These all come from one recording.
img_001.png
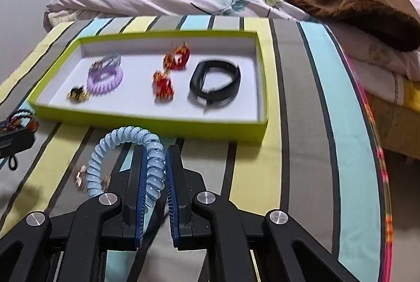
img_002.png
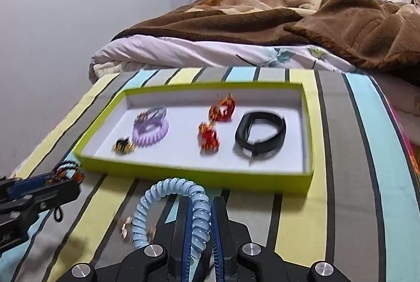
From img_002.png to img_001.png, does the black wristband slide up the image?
Yes
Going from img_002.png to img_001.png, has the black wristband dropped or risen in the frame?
Risen
